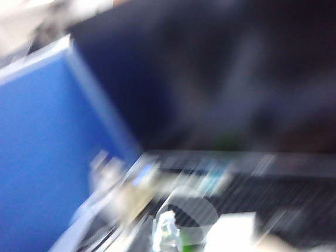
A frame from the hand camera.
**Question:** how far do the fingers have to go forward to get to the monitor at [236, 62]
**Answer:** 30.7 cm

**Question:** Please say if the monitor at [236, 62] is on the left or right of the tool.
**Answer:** Right

